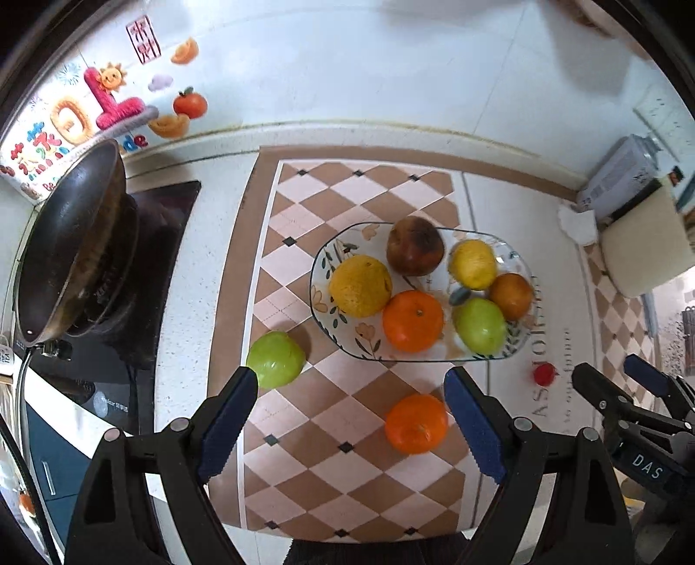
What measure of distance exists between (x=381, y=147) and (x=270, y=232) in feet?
0.735

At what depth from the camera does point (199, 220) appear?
0.341m

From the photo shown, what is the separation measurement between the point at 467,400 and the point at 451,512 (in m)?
0.278

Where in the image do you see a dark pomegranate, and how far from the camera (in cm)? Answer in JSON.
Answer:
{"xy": [415, 246], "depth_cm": 25.2}

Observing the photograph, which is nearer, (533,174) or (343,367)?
(343,367)

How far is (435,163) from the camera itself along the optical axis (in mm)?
375

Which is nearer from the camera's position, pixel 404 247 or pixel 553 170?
pixel 404 247

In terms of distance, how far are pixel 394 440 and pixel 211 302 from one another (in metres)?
0.266

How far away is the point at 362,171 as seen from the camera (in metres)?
0.366

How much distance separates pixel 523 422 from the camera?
0.067m

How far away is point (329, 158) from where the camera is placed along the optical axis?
37.4 centimetres

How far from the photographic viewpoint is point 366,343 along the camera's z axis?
0.911ft

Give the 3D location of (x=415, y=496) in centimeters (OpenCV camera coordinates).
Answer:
(7.7, 23.5, 23.8)

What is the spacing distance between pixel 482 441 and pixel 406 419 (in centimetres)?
16.9

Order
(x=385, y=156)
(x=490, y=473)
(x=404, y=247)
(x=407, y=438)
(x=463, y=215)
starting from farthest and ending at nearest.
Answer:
(x=385, y=156) → (x=463, y=215) → (x=404, y=247) → (x=407, y=438) → (x=490, y=473)

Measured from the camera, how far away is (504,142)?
1.115 ft

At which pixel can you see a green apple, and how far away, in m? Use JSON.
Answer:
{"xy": [480, 325], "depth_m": 0.244}

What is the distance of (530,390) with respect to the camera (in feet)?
0.897

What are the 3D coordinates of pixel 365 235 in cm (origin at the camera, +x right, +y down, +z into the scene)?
(1.8, -7.1, 31.1)

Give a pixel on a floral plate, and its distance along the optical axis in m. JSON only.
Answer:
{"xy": [519, 343], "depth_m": 0.263}

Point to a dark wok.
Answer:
(72,244)
